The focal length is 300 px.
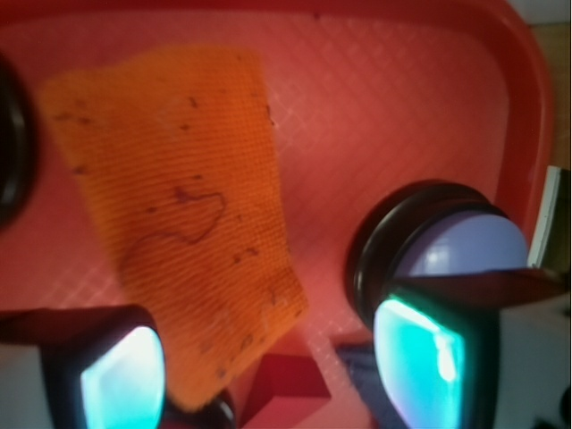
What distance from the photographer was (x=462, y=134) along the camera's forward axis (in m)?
0.140

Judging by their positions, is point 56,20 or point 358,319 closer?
point 56,20

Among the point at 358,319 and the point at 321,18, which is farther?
the point at 358,319

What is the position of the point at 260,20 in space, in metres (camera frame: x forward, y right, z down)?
(0.113, -0.004, -0.078)

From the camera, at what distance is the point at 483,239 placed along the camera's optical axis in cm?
12.0

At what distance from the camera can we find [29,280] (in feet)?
0.400

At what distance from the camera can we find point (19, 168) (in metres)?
0.103

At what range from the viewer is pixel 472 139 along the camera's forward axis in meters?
0.141

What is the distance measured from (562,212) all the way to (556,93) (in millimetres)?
83

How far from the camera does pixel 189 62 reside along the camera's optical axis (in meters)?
0.103

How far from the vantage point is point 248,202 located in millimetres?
118

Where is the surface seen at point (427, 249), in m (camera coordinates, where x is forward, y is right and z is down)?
(0.117, 0.063, 0.013)

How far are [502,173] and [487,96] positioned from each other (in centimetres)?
4.1

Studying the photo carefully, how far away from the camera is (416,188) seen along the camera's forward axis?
0.448 ft

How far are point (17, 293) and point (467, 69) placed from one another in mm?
233

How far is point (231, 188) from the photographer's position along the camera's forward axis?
0.113 meters

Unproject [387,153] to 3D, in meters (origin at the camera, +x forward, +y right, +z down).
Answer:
(0.136, 0.054, -0.031)

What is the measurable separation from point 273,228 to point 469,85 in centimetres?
11.7

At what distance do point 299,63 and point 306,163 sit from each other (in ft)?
0.135
